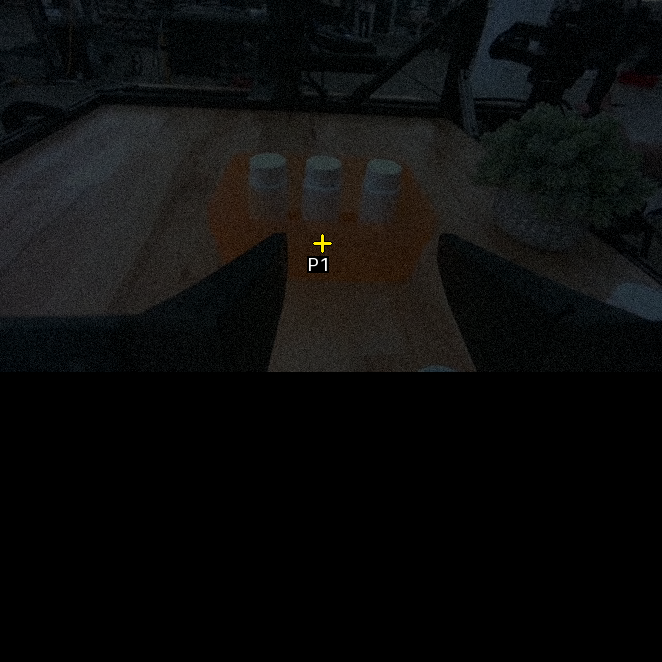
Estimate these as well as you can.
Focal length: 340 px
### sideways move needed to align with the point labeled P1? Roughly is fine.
0.02 m to the left.

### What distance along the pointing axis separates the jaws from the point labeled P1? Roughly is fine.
0.14 m.

